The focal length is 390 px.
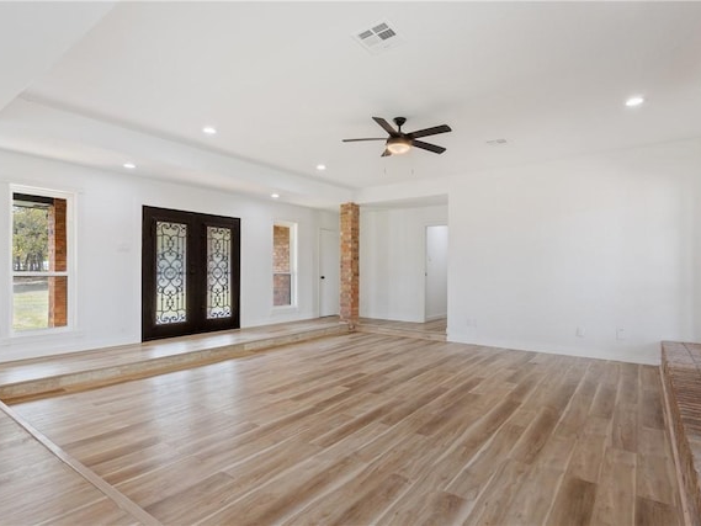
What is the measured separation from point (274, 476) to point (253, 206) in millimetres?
5966

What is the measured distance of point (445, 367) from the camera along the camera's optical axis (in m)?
4.89

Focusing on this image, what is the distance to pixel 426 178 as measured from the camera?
272 inches

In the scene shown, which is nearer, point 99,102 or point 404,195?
point 99,102

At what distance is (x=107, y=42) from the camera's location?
2.79 m

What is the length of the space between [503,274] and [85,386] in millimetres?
5749

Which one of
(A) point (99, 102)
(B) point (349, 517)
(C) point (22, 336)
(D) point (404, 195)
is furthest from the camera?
(D) point (404, 195)

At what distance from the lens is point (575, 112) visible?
398 centimetres

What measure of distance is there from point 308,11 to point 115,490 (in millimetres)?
3017

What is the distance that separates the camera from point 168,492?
7.19ft

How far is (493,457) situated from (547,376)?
2.34m

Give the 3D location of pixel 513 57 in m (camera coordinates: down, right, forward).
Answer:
(-1.57, 1.24, 2.93)

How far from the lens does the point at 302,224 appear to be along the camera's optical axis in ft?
28.6

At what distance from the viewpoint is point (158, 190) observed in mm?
6243

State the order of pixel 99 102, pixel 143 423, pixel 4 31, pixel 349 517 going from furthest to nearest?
pixel 99 102, pixel 143 423, pixel 4 31, pixel 349 517

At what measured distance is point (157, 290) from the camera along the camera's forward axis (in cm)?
626

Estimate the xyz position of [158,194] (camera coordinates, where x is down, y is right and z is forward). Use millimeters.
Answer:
(-1099, -3051, 6243)

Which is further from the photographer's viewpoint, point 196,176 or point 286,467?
point 196,176

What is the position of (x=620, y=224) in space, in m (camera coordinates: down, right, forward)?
(-0.52, 3.67, 5.20)

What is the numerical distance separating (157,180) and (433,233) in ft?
18.4

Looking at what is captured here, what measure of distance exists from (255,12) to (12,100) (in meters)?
2.64

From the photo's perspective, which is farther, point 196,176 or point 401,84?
point 196,176

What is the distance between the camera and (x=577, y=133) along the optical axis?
4602 millimetres
